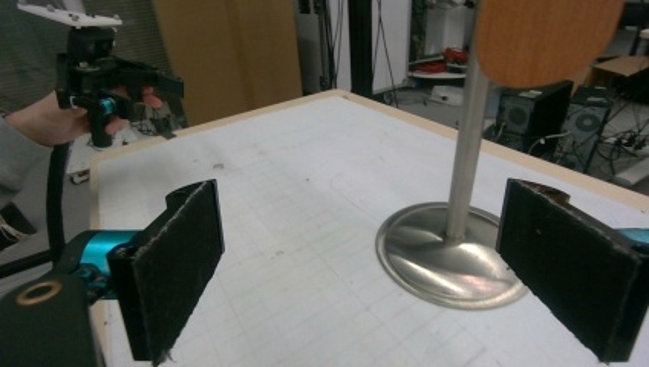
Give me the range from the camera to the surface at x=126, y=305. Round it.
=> 6 centimetres
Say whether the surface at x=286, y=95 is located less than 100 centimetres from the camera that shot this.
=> Nope
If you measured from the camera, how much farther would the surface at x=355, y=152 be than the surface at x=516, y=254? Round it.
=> 44 centimetres
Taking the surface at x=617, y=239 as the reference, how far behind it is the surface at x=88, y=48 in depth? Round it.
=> 32 centimetres
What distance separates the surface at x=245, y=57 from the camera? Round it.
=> 195 centimetres
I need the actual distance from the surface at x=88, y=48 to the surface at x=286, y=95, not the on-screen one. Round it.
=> 184 centimetres
